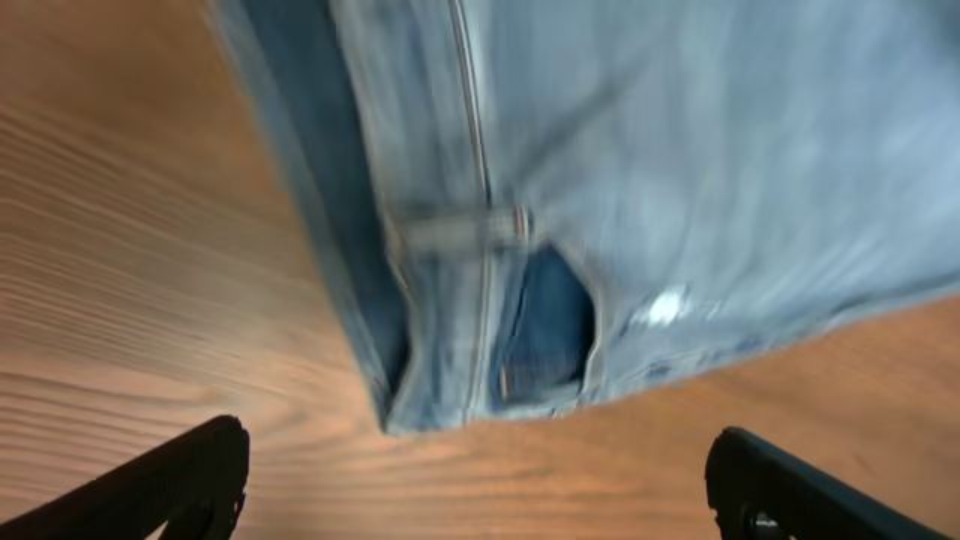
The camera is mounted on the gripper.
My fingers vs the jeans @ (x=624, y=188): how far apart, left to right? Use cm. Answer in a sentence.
The sideways correction needed to align the end effector with the jeans @ (x=624, y=188) is 6.1 cm right.
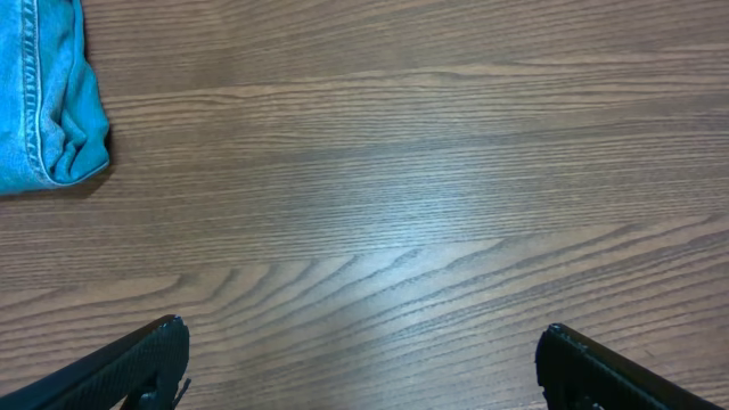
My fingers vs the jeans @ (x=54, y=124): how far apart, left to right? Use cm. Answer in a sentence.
The sideways correction needed to align the end effector with the jeans @ (x=54, y=124) is 23.4 cm left.
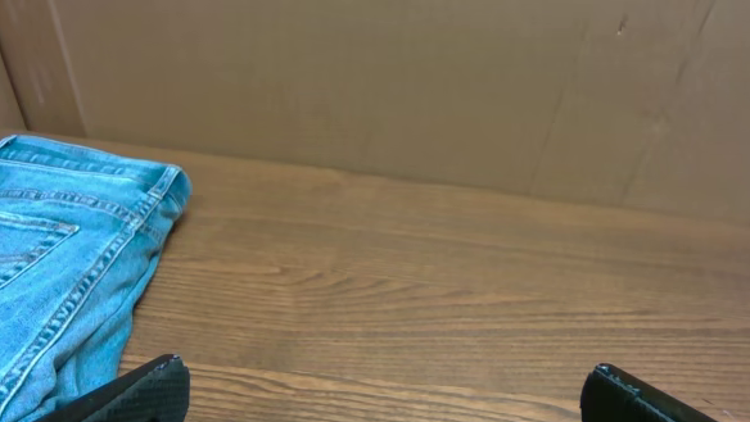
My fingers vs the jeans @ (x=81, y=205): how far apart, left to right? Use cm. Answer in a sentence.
The sideways correction needed to align the end effector with the jeans @ (x=81, y=205) is 26.1 cm left.
